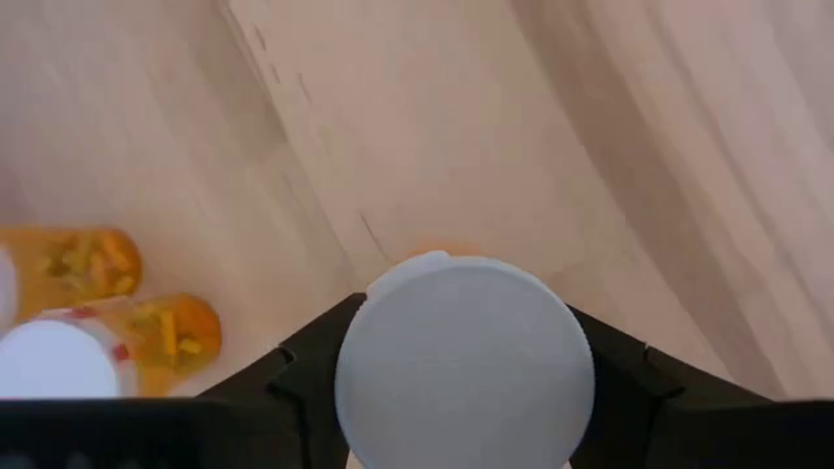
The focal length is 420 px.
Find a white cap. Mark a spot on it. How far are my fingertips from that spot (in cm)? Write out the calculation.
Where the fingertips would meet: pixel (454, 308), depth ~ 10.9 cm
White cap: pixel (464, 370), depth ~ 6.8 cm
Forward = object depth - fingertip depth = 6.8 - 10.9 = -4.1 cm
Right of the fingertips ~ -0.2 cm
Down from the fingertips ~ 0.3 cm
Straight-line distance = sqrt(forward**2 + right**2 + down**2) = sqrt((-4.1)**2 + (-0.2)**2 + 0.3**2) = 4.1 cm
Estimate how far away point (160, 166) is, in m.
0.191
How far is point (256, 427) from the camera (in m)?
0.047
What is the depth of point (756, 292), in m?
0.176
